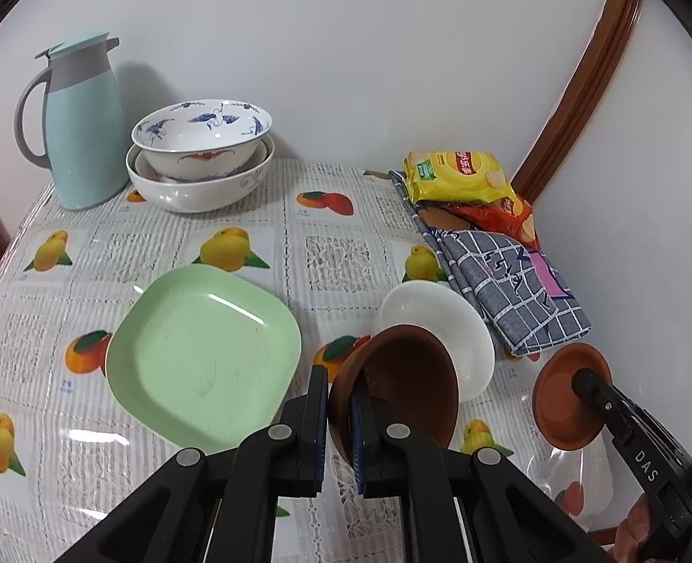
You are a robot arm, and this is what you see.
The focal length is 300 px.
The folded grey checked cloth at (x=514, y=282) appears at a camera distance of 38.5 centimeters.
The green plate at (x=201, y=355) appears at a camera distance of 21.7 centimeters.
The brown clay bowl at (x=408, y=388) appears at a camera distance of 13.1 centimeters.
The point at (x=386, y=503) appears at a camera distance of 19.2 centimeters.
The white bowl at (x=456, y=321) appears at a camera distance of 28.4 centimeters.
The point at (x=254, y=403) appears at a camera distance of 20.8 centimeters.
